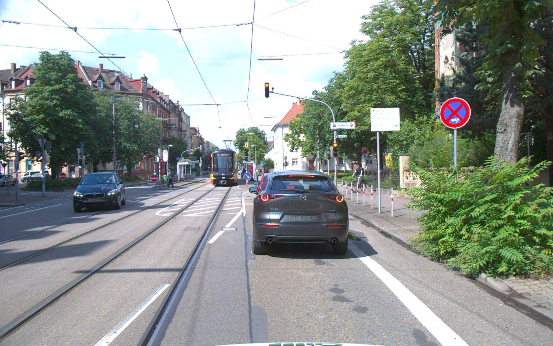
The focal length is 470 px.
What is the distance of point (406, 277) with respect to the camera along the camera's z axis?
702 centimetres

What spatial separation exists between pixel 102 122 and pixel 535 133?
48.4 meters

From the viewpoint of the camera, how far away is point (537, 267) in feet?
22.1

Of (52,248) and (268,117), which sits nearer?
(52,248)

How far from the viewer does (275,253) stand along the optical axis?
832cm

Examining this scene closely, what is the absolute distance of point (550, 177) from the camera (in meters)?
13.3

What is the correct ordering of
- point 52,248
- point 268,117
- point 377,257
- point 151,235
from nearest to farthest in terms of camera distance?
1. point 377,257
2. point 52,248
3. point 151,235
4. point 268,117

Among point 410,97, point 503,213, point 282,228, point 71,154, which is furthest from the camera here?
point 71,154

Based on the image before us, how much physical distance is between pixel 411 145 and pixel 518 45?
14968mm

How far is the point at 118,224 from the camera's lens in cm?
1379

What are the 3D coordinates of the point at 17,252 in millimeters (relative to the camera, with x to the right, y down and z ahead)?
(-5291, 1563, 9322)

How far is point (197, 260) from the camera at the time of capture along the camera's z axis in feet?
26.0

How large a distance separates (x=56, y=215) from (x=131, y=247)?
1013cm

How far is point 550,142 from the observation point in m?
13.3

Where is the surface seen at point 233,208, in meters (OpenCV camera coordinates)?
(-1.97, 1.49, 19.12)

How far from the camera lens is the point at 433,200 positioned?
8.60 m

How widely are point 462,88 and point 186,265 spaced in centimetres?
1037

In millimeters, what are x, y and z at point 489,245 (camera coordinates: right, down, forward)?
(3183, 1093, 7092)

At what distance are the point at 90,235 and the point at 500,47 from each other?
984 centimetres

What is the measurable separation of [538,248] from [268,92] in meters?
22.0

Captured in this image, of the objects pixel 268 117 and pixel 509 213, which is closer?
pixel 509 213

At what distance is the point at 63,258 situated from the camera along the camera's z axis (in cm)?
843
